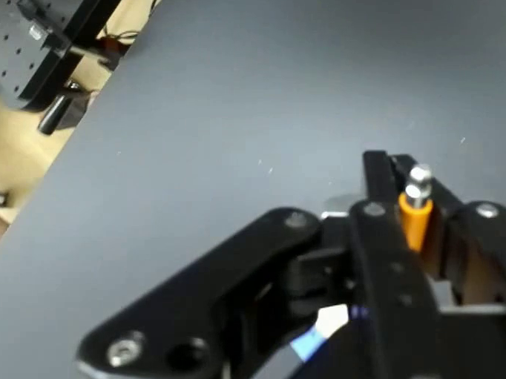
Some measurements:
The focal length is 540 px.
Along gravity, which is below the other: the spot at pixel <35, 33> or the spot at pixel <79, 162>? The spot at pixel <79, 162> is lower.
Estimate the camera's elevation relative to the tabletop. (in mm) The camera is at 401 mm.
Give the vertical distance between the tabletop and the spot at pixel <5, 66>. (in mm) It's 18 mm up.
